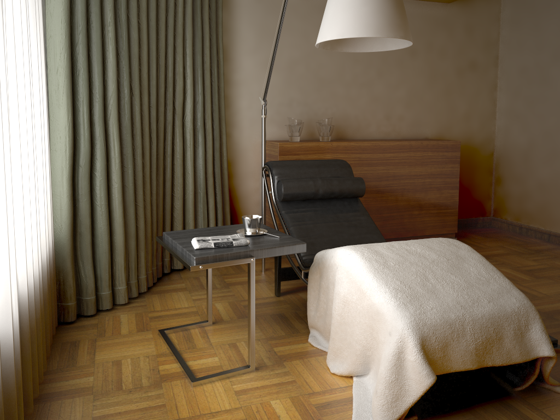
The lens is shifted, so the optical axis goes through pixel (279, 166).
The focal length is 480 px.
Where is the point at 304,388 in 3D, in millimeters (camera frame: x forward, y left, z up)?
(1916, -99, -881)

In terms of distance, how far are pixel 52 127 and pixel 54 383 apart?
1.19 m

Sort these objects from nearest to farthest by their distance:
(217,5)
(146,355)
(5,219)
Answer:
(5,219), (146,355), (217,5)

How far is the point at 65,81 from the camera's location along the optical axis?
239 centimetres

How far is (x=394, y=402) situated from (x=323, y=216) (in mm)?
1376

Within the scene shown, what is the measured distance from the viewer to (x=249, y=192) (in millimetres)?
4064

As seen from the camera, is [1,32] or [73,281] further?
[73,281]

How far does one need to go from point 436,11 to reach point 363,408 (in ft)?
12.4

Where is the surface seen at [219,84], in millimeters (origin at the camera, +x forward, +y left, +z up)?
(3663, 458, 622)

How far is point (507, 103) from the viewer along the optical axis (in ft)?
15.5

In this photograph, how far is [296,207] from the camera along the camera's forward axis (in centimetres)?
294

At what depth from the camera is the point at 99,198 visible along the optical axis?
2.61 meters

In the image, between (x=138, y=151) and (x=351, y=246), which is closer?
(x=351, y=246)

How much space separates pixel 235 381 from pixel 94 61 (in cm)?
173

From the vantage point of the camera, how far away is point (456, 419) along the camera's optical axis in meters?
1.72

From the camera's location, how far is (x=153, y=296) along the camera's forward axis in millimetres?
2915

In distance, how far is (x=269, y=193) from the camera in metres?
3.13

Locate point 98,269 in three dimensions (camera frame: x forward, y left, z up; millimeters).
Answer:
(2641, 991, -565)

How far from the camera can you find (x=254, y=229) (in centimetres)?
229

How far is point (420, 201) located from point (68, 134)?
112 inches

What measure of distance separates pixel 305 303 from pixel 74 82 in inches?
69.1

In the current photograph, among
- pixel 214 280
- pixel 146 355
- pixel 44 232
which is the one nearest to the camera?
pixel 44 232

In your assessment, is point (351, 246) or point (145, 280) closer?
point (351, 246)
